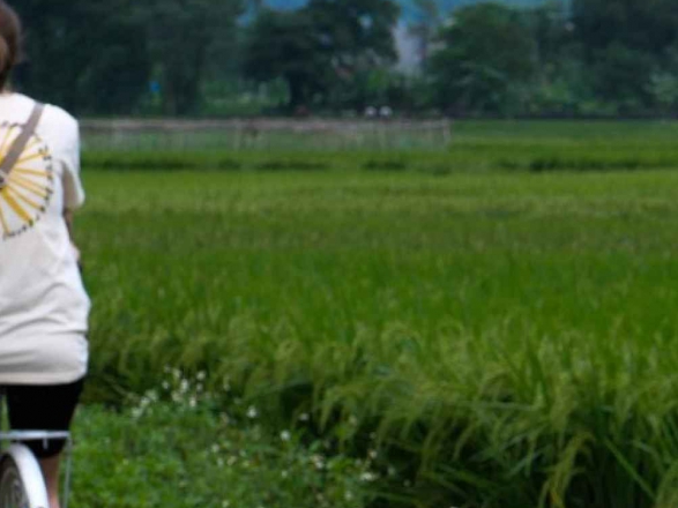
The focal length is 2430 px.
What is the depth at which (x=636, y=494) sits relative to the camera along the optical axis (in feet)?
25.6

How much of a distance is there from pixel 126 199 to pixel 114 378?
2452cm

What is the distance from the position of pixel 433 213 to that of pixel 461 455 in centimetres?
2283

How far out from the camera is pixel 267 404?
10354 mm

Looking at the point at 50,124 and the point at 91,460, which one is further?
the point at 91,460

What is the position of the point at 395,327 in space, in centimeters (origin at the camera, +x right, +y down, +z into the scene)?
(24, 31, 1042)

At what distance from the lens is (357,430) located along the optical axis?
951cm

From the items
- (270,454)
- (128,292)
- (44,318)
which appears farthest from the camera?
(128,292)

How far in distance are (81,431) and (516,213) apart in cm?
2196

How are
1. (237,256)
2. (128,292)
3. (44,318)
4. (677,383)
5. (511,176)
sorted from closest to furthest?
(44,318) → (677,383) → (128,292) → (237,256) → (511,176)

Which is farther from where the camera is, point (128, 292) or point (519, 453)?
point (128, 292)

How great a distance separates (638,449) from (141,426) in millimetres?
3216

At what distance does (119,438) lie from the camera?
10195 mm

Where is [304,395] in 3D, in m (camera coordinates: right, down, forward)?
(-0.15, 0.60, 10.34)

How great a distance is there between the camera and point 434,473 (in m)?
8.54

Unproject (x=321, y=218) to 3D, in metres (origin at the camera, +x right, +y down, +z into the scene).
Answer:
(-0.21, -0.43, 29.40)

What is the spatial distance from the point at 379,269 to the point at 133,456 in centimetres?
679

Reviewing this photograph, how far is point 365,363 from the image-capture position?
987cm

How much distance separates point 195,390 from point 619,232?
1422 centimetres

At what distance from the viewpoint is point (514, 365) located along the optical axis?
8.70 m

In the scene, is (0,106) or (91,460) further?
(91,460)

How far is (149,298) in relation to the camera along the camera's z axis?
13.5 metres

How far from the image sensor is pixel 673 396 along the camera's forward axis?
7.99 metres
